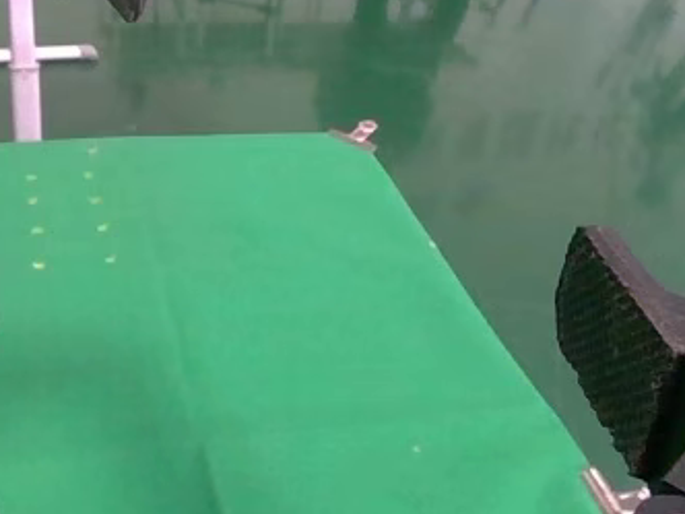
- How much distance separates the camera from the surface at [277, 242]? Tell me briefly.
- Looks like 41.6 inches.
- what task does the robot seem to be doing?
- Unclear from this frame, but it may be picking up or placing the small yellowish bits on the green surface.
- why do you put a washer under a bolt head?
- It spreads the clamping load and protects the surface underneath.
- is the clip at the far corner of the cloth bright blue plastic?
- No, it's silvery and looks metal
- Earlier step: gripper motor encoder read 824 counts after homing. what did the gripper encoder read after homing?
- It read 824 counts.
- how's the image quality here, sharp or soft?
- A bit soft and low-res
